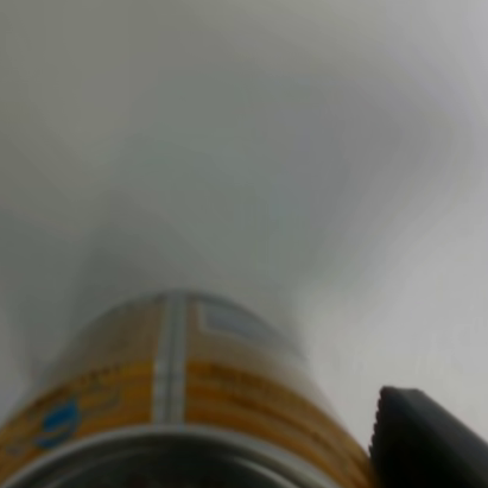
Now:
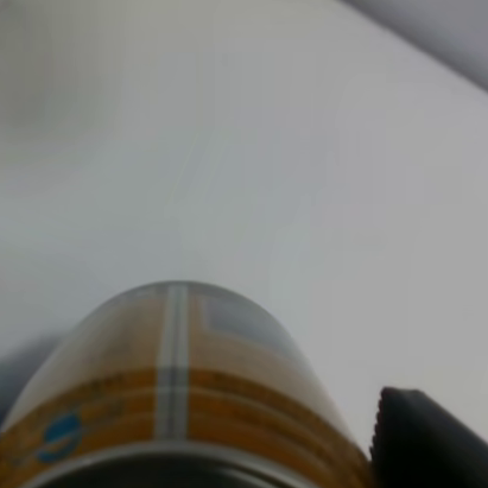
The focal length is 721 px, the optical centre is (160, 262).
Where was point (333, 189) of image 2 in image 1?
out of view
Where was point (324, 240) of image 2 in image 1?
out of view
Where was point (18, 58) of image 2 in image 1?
out of view
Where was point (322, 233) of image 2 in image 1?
out of view
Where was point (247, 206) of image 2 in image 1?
out of view
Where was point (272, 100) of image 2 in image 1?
out of view
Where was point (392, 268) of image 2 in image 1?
out of view
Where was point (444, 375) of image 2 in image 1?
out of view
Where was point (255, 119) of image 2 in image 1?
out of view
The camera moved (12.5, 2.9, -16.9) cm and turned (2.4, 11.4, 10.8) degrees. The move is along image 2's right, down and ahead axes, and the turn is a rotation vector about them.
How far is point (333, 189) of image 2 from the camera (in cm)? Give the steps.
In image 1: out of view, so can't triangulate
Depth ≈ 37.8 cm
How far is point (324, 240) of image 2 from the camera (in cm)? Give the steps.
In image 1: out of view, so can't triangulate
Depth ≈ 37.8 cm
